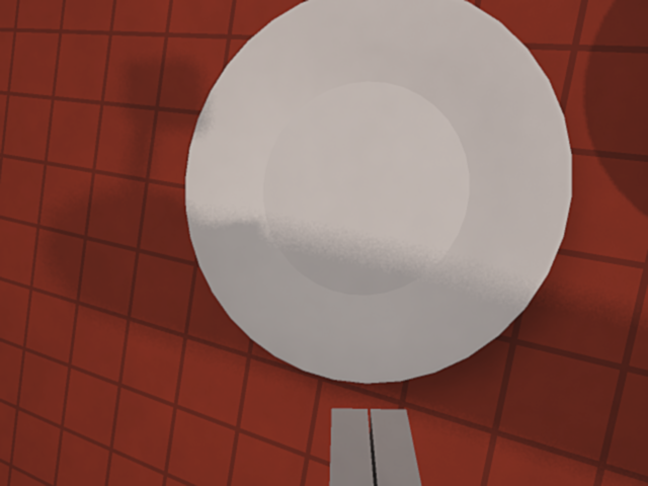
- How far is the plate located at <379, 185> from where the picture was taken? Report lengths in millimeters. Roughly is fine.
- About 291 mm
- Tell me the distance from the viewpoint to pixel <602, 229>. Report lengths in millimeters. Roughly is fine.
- About 251 mm
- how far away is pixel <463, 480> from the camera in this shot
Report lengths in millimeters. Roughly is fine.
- About 280 mm
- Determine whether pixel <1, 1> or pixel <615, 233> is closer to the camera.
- Pixel <615, 233>
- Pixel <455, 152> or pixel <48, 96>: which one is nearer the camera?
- Pixel <455, 152>
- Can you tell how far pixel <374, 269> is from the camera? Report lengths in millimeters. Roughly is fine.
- About 293 mm
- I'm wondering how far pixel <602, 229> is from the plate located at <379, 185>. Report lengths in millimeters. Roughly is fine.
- About 133 mm
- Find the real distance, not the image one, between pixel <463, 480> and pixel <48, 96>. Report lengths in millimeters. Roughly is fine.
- About 457 mm
